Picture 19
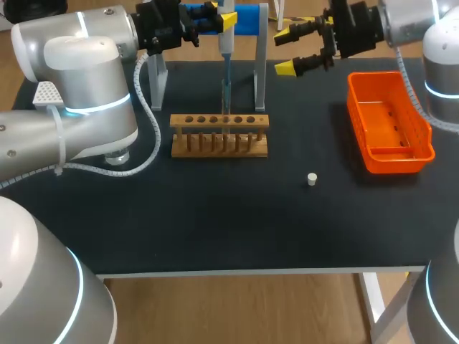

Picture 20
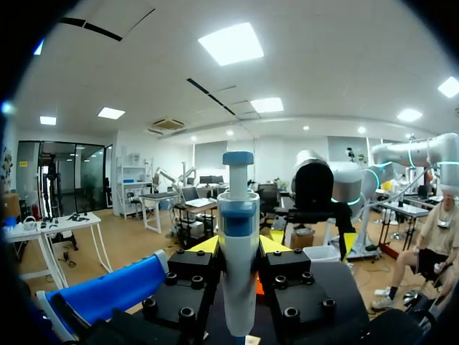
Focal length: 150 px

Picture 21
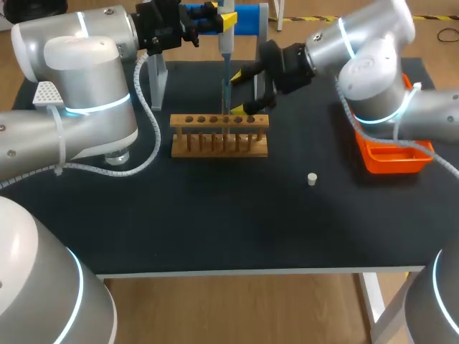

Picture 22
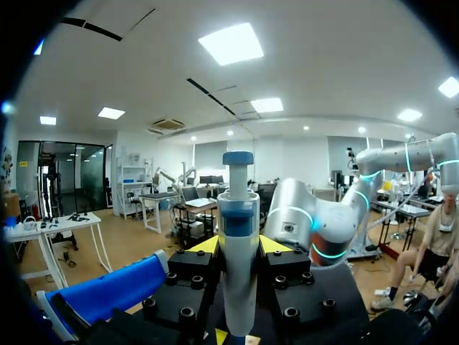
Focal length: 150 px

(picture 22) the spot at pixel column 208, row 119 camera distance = 390 centimeters
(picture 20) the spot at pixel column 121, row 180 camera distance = 354 centimeters
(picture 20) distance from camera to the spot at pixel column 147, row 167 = 462 centimeters
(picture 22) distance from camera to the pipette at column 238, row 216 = 10 centimeters
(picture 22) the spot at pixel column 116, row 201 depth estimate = 372 centimeters
